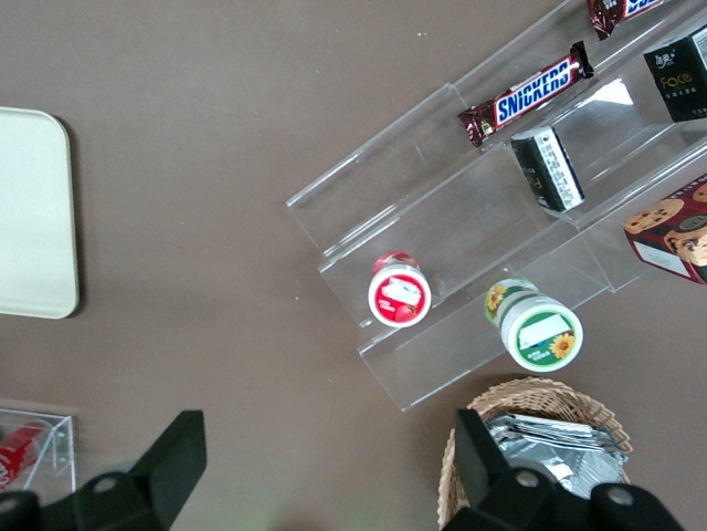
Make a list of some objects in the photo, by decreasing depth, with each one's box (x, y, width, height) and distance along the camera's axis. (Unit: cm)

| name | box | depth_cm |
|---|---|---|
| clear acrylic display rack | [0, 408, 76, 96] | 63.3 |
| white plastic tray | [0, 107, 78, 212] | 56.0 |
| woven wicker basket | [437, 377, 195, 152] | 54.9 |
| clear plastic container | [287, 84, 191, 173] | 52.4 |
| clear acrylic display rack | [287, 0, 420, 409] | 52.2 |
| silver foil package | [486, 414, 141, 85] | 50.8 |
| chocolate candy bar | [458, 41, 135, 106] | 46.0 |
| white jar with red lid | [368, 251, 63, 76] | 37.2 |
| chocolate candy bar | [511, 127, 73, 85] | 36.8 |
| chocolate candy bar | [644, 27, 63, 95] | 36.3 |
| red cookie box | [623, 174, 84, 110] | 31.3 |
| white jar with green lid | [485, 279, 98, 93] | 30.9 |

